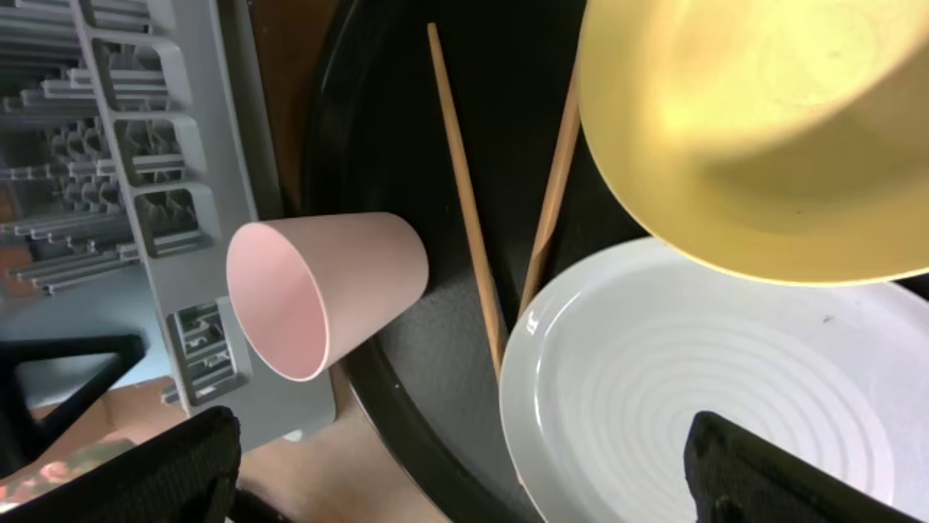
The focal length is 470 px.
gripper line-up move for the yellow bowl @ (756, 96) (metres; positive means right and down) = (+0.098, -0.056)
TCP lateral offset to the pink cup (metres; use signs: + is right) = -0.058
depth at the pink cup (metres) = 0.203
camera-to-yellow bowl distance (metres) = 0.155
